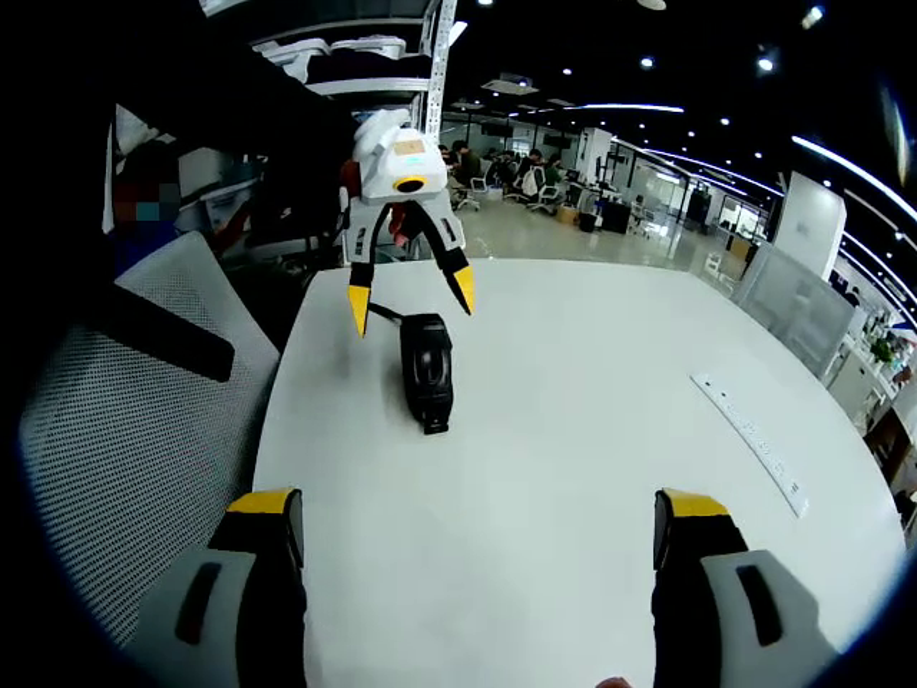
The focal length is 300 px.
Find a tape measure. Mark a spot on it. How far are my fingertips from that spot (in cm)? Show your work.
Where the fingertips would meet: pixel (479, 491), depth ≈ 12.5 cm
Tape measure: pixel (426, 367), depth ≈ 26.3 cm
Ahead = object depth − fingertip depth = 26.3 − 12.5 = 13.8 cm
Right of the fingertips ≈ -4.2 cm
Down from the fingertips ≈ -4.9 cm
Straight-line distance = √(ahead² + right² + down²) = √(13.8² + (-4.2)² + (-4.9)²) = 15.2 cm
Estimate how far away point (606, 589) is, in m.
0.164
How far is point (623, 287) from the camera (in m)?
0.637
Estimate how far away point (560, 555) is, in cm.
19.2
